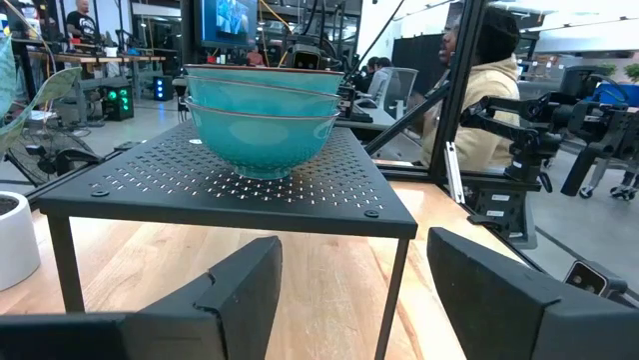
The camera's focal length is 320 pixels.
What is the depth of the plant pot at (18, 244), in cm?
32.7
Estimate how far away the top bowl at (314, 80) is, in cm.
20.9
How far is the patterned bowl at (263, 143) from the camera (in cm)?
22.4
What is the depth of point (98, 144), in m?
2.522
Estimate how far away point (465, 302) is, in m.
0.083
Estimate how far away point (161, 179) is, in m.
0.221
